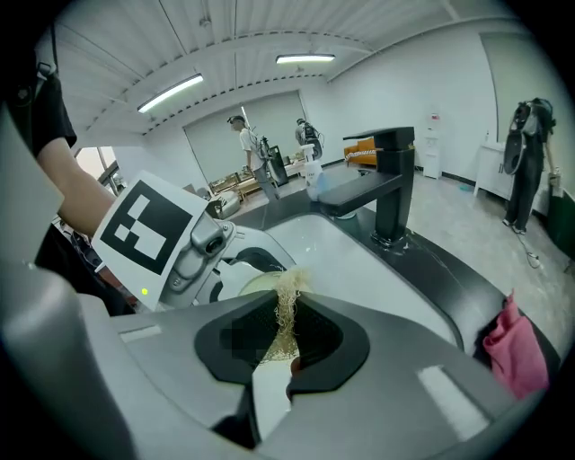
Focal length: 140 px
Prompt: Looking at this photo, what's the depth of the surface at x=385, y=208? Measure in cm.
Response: Approx. 17.9 centimeters

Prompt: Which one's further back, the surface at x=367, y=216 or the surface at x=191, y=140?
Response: The surface at x=191, y=140

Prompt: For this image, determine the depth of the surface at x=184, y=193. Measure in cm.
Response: Approx. 8.9 centimeters

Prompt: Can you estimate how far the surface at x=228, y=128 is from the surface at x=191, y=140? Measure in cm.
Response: Approx. 112.9 centimeters

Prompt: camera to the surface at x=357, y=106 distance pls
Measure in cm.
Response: Approx. 271.3 centimeters

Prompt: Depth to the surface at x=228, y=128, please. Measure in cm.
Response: Approx. 317.8 centimeters

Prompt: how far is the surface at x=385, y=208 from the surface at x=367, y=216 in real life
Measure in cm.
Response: Approx. 11.4 centimeters

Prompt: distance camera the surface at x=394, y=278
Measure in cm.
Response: Approx. 16.5 centimeters

